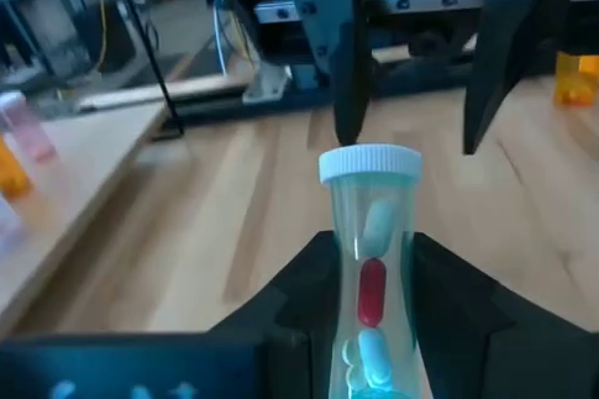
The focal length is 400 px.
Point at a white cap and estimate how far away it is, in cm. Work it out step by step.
Location: (361, 158)
Edges: (320, 165), (420, 161)
Size in the image = √((420 - 320)² + (165 - 161)²) = 100 px
Actual size ≈ 2.6 cm
Depth = focal length · actual size / size in the image = 400 · 2.6 / 100 = 10.4 cm
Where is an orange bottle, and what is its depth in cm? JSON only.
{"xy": [581, 69], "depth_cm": 37.9}
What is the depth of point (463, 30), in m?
0.189
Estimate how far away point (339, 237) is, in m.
0.099
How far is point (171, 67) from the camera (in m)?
3.349
